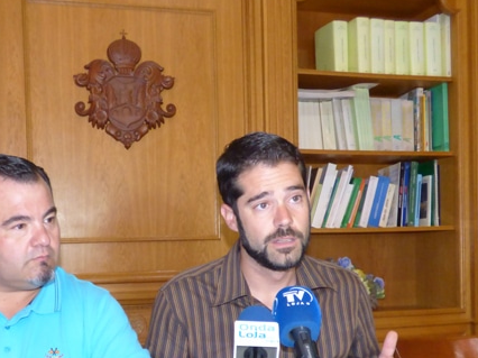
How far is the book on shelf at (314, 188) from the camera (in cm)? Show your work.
Edge pixels: (325, 165), (311, 216)
Actual span ≈ 23.1 cm
Span in the image = √((325 - 311)² + (216 - 165)²) = 53 px
Focal length ≈ 700 px
Distance = focal length × actual span / span in the image = 700 × 23.1 / 53 = 305.1 cm
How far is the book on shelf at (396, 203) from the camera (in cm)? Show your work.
Edge pixels: (390, 165), (390, 226)
Actual span ≈ 27.6 cm
Span in the image = 226 - 165 = 61 px
Distance = focal length × actual span / span in the image = 700 × 27.6 / 61 = 316.7 cm
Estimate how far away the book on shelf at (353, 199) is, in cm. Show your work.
Edge pixels: (361, 178), (347, 227)
Actual span ≈ 22.5 cm
Span in the image = √((361 - 347)² + (227 - 178)²) = 51 px
Distance = focal length × actual span / span in the image = 700 × 22.5 / 51 = 308.8 cm
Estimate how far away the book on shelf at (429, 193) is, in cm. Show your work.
Edge pixels: (427, 161), (428, 225)
Actual span ≈ 29.0 cm
Span in the image = √((428 - 427)² + (225 - 161)²) = 64 px
Distance = focal length × actual span / span in the image = 700 × 29.0 / 64 = 317.2 cm
